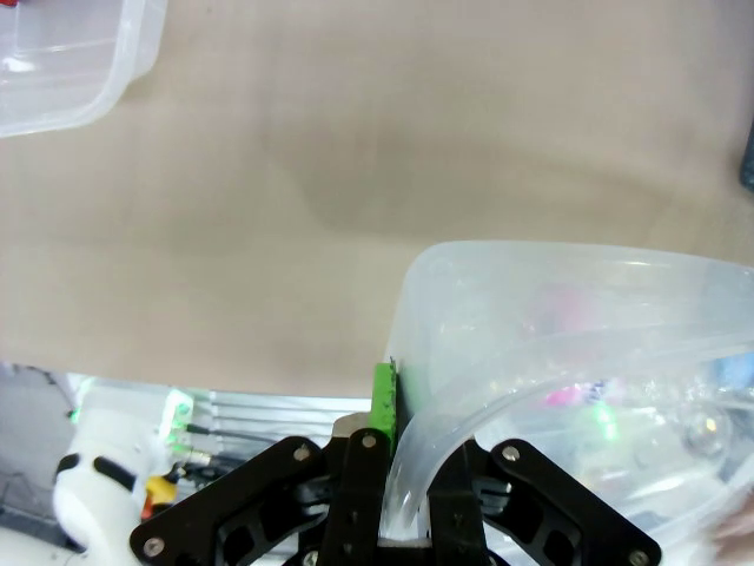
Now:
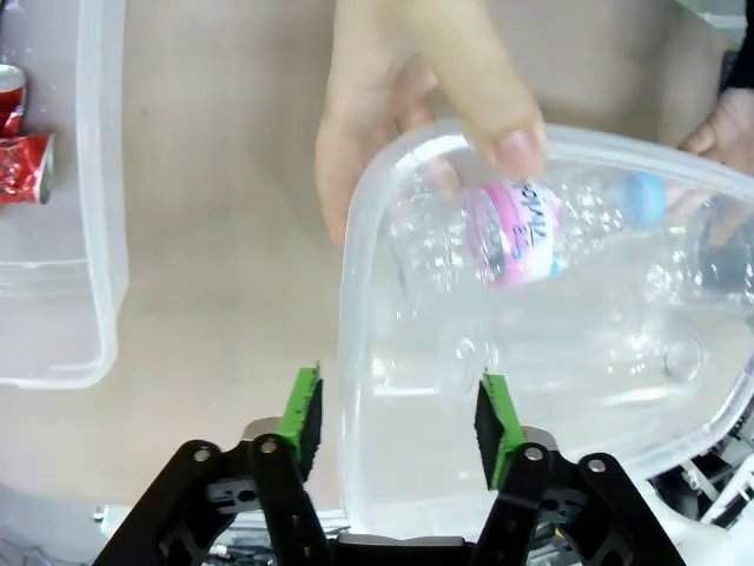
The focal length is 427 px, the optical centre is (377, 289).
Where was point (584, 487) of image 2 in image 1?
on the gripper
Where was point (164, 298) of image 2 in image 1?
[191, 85]
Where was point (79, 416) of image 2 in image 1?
[64, 245]
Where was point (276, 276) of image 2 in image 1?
[324, 67]
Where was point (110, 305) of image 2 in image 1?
[137, 26]
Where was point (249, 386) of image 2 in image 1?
[270, 206]
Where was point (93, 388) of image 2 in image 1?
[87, 204]
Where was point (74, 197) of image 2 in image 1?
out of view
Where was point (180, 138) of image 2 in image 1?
out of view
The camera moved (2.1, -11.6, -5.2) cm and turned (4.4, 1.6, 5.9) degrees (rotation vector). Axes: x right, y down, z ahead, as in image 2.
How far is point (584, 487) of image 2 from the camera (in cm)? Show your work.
In image 1: it moves with the camera, so can't triangulate
Depth by eye: about 9.2 cm
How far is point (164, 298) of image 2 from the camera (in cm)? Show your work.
In image 1: (191, 85)
Lens distortion: too large to triangulate
Depth by eye: about 31.4 cm
